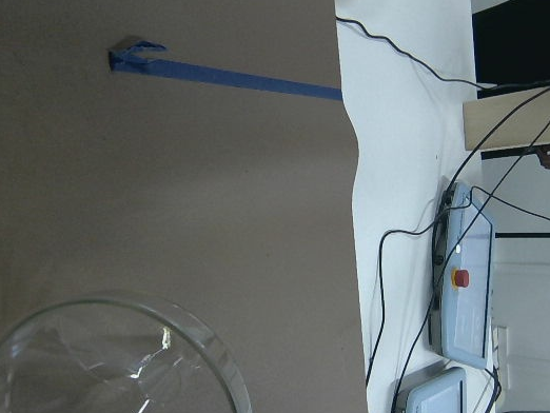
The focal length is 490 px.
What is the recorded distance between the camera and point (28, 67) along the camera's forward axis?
228 millimetres

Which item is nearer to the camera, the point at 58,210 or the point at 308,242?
the point at 58,210

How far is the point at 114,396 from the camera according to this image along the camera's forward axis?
247 mm

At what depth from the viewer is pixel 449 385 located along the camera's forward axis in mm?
780

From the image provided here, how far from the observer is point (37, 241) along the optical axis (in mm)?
226

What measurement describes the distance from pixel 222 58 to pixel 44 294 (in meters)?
0.181

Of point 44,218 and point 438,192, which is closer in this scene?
point 44,218

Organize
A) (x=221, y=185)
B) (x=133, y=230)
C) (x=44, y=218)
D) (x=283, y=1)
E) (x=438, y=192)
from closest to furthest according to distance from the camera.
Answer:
(x=44, y=218)
(x=133, y=230)
(x=221, y=185)
(x=283, y=1)
(x=438, y=192)

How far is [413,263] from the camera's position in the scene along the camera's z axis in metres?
0.761

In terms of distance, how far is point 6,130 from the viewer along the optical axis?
8.64 inches

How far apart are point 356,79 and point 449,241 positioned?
32.4 centimetres

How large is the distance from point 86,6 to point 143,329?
0.555 ft

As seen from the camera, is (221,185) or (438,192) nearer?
(221,185)

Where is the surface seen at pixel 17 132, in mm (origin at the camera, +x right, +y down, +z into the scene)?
(-116, -33, 223)

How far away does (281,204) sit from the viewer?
1.175 feet

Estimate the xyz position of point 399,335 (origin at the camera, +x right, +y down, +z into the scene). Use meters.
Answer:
(0.186, 0.192, 0.718)

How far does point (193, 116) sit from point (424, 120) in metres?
0.600

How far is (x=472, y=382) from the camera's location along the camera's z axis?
36.02 inches

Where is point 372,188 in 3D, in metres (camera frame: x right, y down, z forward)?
(0.135, -0.025, 0.678)

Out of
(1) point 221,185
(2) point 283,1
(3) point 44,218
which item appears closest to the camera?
(3) point 44,218

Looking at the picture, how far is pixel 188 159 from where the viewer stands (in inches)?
11.62

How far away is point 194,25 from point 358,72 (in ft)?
1.310

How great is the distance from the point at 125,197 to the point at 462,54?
87.3 centimetres
